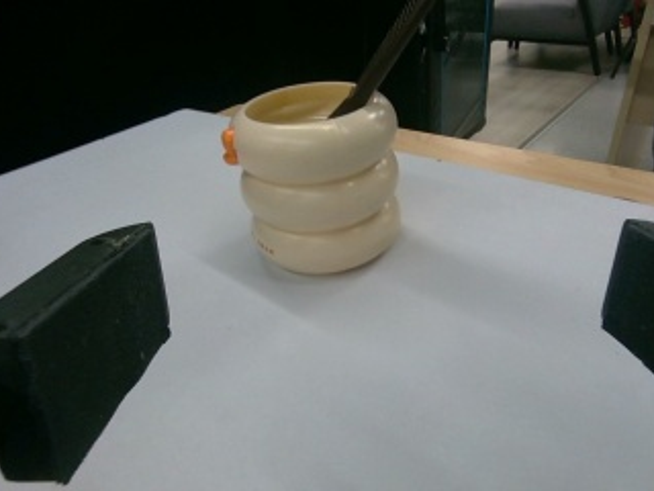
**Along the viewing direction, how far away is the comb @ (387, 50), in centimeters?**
approx. 24.1 centimeters

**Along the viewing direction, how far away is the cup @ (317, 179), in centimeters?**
approx. 24.6 centimeters

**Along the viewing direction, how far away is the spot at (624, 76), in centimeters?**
approx. 270.1 centimeters

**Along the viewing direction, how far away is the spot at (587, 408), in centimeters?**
approx. 18.9 centimeters

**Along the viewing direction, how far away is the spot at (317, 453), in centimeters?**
approx. 19.0 centimeters

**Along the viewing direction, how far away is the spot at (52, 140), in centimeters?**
approx. 114.7 centimeters

